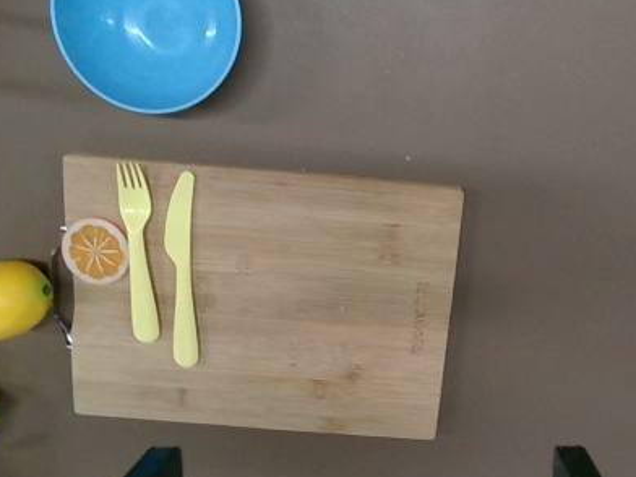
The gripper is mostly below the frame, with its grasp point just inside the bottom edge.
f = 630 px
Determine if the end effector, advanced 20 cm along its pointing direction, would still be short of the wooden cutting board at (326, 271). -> yes
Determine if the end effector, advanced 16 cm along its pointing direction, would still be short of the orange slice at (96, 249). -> yes
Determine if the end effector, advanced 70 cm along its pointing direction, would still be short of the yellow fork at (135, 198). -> no
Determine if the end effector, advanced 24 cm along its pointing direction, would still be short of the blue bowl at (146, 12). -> yes
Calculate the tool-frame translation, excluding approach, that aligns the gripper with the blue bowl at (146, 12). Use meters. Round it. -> The gripper should go 0.19 m to the left and 0.20 m up.
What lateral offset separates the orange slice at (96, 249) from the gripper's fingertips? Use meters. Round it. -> I'd say 0.25 m to the left.
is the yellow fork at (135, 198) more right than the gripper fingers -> no
